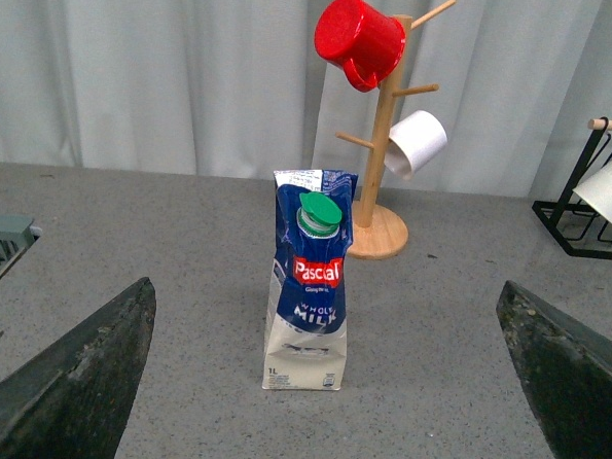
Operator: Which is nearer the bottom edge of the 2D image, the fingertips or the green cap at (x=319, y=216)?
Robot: the fingertips
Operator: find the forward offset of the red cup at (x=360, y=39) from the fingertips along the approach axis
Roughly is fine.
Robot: 35 centimetres
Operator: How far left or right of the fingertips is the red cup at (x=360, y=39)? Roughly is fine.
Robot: right 6 centimetres
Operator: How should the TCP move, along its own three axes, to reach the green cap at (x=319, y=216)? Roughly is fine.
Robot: right 1 centimetre / down 8 centimetres / forward 17 centimetres
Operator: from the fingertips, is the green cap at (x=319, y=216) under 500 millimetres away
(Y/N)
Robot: Y
